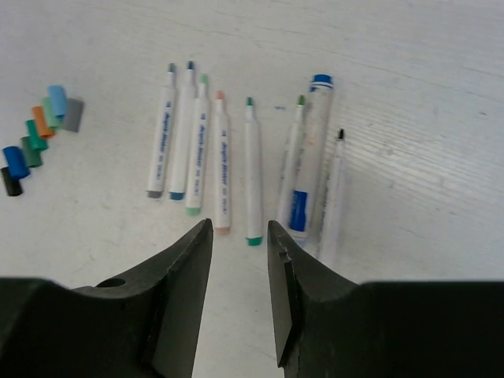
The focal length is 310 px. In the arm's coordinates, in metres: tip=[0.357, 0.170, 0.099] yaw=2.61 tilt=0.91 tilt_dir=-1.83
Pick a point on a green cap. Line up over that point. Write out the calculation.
Green cap: pixel (254, 242)
Going straight down, the gripper lands at: (281, 213)
Error right in the picture: about -0.020 m
Error up in the picture: about -0.023 m
Picture right, in the arm's axes = (cos(yaw), sin(yaw)) = (cos(2.61), sin(2.61)) = (-0.862, 0.507)
Picture up, in the arm's axes = (-sin(yaw), cos(yaw)) = (-0.507, -0.862)
Move = error right * picture right + error up * picture up = -0.020 * (-0.862, 0.507) + (-0.023) * (-0.507, -0.862) = (0.029, 0.010) m
New position = tip + move = (0.357, 0.170) + (0.029, 0.010) = (0.386, 0.180) m
Distance to move = sqrt(0.029^2 + 0.010^2) = 0.031 m
Lined up already (within 0.02 m)? 0.031 >= 0.02, so no
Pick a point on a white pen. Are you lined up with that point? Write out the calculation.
White pen: pixel (167, 98)
Going straight down, the gripper lands at: (281, 213)
Error right in the picture: about -0.095 m
Error up in the picture: about 0.090 m
Picture right, in the arm's axes = (cos(yaw), sin(yaw)) = (cos(2.61), sin(2.61)) = (-0.862, 0.507)
Picture up, in the arm's axes = (-sin(yaw), cos(yaw)) = (-0.507, -0.862)
Move = error right * picture right + error up * picture up = -0.095 * (-0.862, 0.507) + 0.090 * (-0.507, -0.862) = (0.036, -0.126) m
New position = tip + move = (0.357, 0.170) + (0.036, -0.126) = (0.393, 0.044) m
Distance to move = sqrt(0.036^2 + (-0.126)^2) = 0.131 m
Lined up (within 0.02 m)? 0.131 >= 0.02, so no
